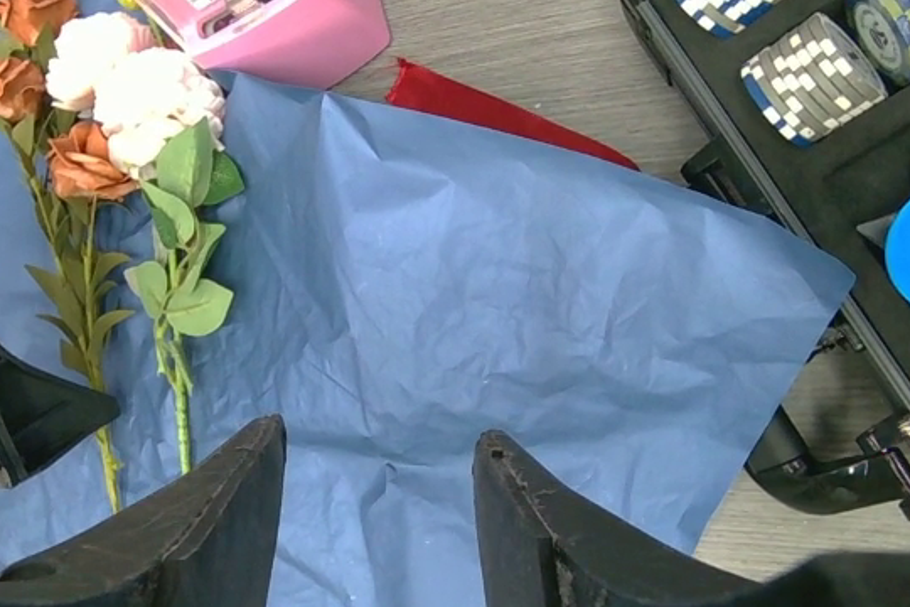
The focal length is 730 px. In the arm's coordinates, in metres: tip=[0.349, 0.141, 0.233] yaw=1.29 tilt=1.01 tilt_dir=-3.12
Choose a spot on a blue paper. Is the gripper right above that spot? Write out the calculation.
Blue paper: pixel (487, 282)
Spot straight below the gripper: (569, 421)
Error right in the picture: about -0.028 m
Error up in the picture: about 0.060 m
Picture right, in the arm's axes = (cos(yaw), sin(yaw)) = (cos(1.29), sin(1.29)) = (0.277, 0.961)
Picture up, in the arm's axes = (-sin(yaw), cos(yaw)) = (-0.961, 0.277)
Move = error right * picture right + error up * picture up = -0.028 * (0.277, 0.961) + 0.060 * (-0.961, 0.277) = (-0.065, -0.010) m
New position = tip + move = (0.349, 0.141) + (-0.065, -0.010) = (0.284, 0.131) m
Length of the move = sqrt((-0.065)^2 + (-0.010)^2) = 0.066 m
Lined up (within 0.02 m)? 0.066 >= 0.02, so no
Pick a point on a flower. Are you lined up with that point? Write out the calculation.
Flower: pixel (0, 88)
Spot straight below the gripper: (569, 421)
Error right in the picture: about -0.334 m
Error up in the picture: about 0.198 m
Picture right, in the arm's axes = (cos(yaw), sin(yaw)) = (cos(1.29), sin(1.29)) = (0.277, 0.961)
Picture up, in the arm's axes = (-sin(yaw), cos(yaw)) = (-0.961, 0.277)
Move = error right * picture right + error up * picture up = -0.334 * (0.277, 0.961) + 0.198 * (-0.961, 0.277) = (-0.283, -0.266) m
New position = tip + move = (0.349, 0.141) + (-0.283, -0.266) = (0.066, -0.125) m
Length of the move = sqrt((-0.283)^2 + (-0.266)^2) = 0.388 m
Lined up (within 0.02 m)? 0.388 >= 0.02, so no
